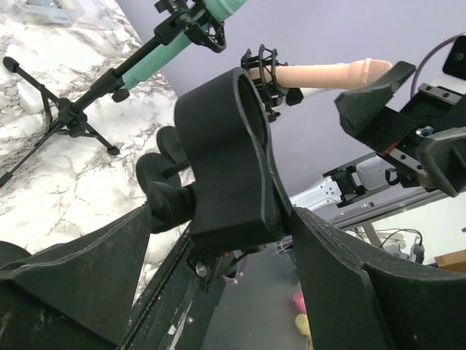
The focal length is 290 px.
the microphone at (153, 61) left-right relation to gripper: Left.
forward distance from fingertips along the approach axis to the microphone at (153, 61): 30 cm.
